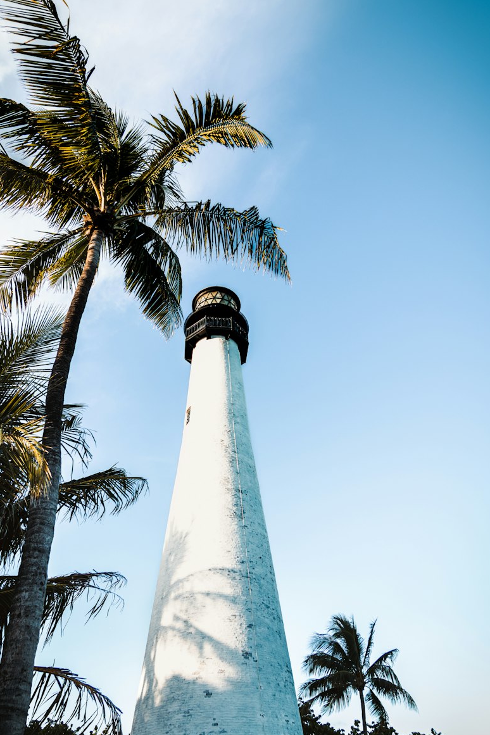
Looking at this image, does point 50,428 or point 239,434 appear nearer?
point 50,428

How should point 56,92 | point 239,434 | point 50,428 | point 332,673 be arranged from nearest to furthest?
point 50,428
point 56,92
point 239,434
point 332,673

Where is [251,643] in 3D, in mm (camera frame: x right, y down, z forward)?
(114, 5558, 10590)

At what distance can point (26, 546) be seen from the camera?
5.76 meters

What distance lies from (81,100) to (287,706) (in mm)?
11528

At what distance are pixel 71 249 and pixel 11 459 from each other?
219 inches

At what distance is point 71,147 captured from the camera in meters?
8.42

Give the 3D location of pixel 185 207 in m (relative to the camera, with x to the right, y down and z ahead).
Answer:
(-1.17, -3.15, 10.15)

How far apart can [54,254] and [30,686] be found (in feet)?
23.8

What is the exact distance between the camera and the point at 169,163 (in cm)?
944

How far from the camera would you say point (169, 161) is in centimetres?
937

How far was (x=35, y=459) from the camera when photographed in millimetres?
5133

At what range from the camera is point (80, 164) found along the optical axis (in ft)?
27.8

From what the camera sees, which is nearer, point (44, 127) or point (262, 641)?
point (44, 127)

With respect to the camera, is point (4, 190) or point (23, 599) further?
point (4, 190)

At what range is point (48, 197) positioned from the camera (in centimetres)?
910

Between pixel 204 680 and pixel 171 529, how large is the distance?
385cm

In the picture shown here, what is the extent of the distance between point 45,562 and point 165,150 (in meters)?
7.18

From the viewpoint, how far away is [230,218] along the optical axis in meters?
10.2

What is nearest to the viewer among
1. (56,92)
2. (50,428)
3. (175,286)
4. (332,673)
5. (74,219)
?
(50,428)

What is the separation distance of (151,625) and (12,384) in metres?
7.81

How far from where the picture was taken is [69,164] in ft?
28.5

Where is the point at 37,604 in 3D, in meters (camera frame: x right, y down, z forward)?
(-2.17, 2.48, 5.44)
